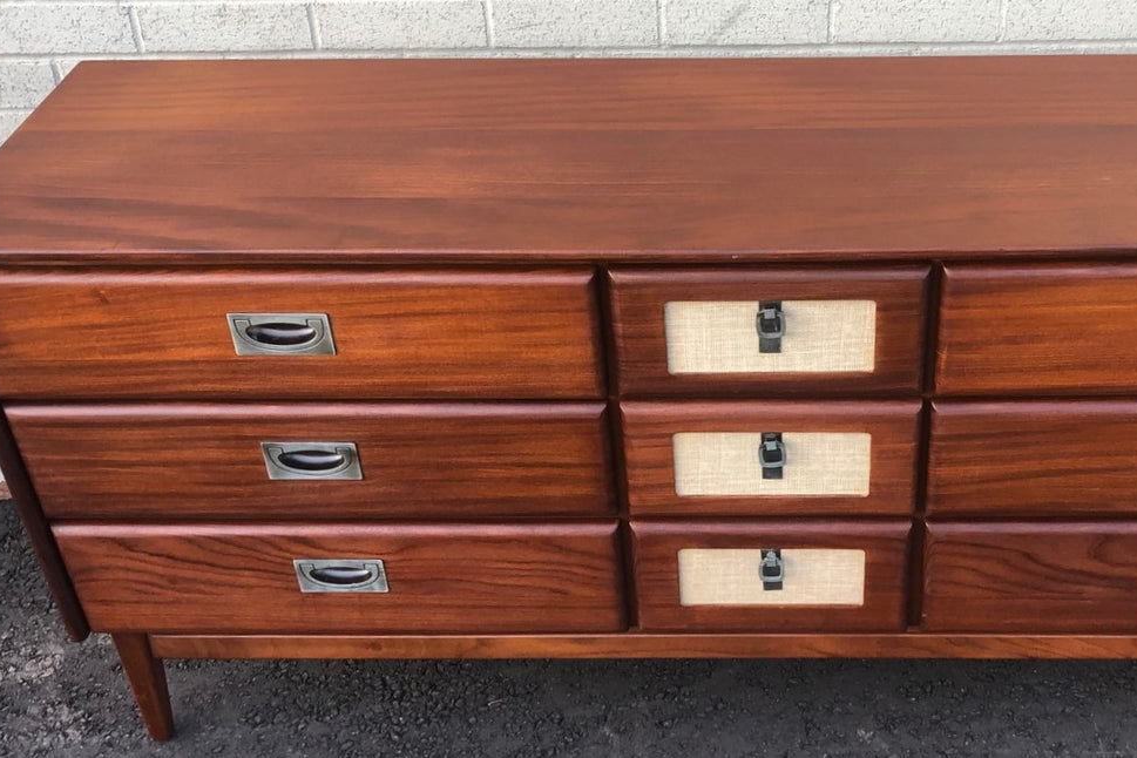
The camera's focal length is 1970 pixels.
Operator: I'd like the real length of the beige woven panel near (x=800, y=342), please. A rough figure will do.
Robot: 0.2 m.
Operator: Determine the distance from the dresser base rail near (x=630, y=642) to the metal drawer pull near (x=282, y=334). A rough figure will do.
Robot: 0.5 m.
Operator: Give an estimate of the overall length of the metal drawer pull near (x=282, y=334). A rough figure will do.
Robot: 0.1 m.
